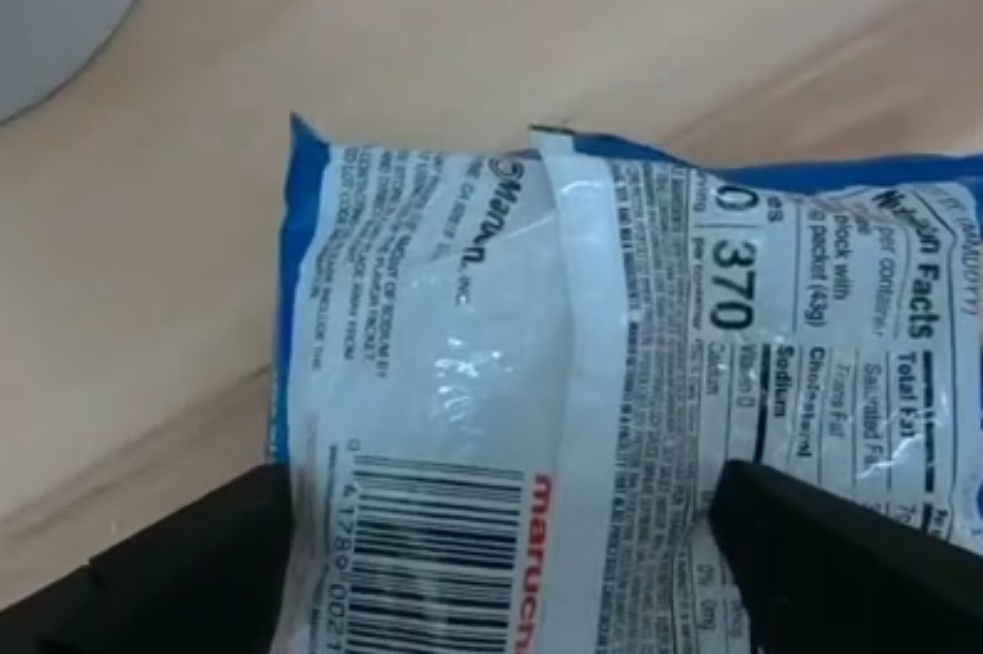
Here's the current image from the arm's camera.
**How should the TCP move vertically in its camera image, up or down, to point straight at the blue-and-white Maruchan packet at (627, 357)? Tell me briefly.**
Up, toward the blue-and-white Maruchan packet at (627, 357).

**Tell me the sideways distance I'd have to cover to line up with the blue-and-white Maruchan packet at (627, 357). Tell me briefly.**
From here, 15 mm to the right.

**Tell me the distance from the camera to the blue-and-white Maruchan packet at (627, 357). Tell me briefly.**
Roughly 103 mm from the viewpoint.

